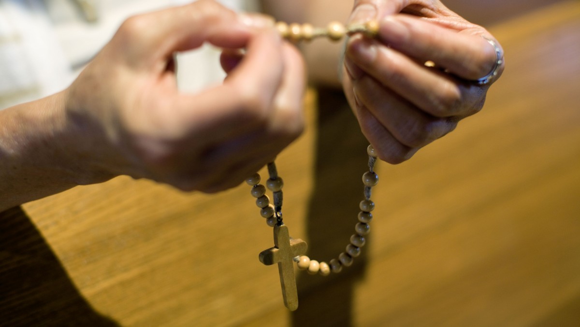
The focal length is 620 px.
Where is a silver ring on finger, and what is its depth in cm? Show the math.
Position in the image: (495, 64)
Opposite edges: (486, 83), (496, 42)
Size in pixels = sqrt((496 - 486)^2 + (83 - 42)^2) = 42 px
Actual size: about 1.9 cm
Distance = focal length * actual size / size in pixels = 620 * 1.9 / 42 = 28.0 cm
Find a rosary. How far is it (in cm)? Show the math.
Position in the image: (276, 183)
Opposite edges: (295, 308), (331, 23)
Size in pixels = sqrt((331 - 295)^2 + (308 - 23)^2) = 287 px
Actual size: about 14.2 cm
Distance = focal length * actual size / size in pixels = 620 * 14.2 / 287 = 30.7 cm
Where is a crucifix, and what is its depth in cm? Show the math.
Position in the image: (284, 263)
Opposite edges: (280, 225), (291, 310)
Size in pixels = sqrt((291 - 280)^2 + (310 - 225)^2) = 86 px
Actual size: about 4.3 cm
Distance = focal length * actual size / size in pixels = 620 * 4.3 / 86 = 31.0 cm
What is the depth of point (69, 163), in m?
0.26
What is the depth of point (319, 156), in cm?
41.2
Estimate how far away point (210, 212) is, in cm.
37.3
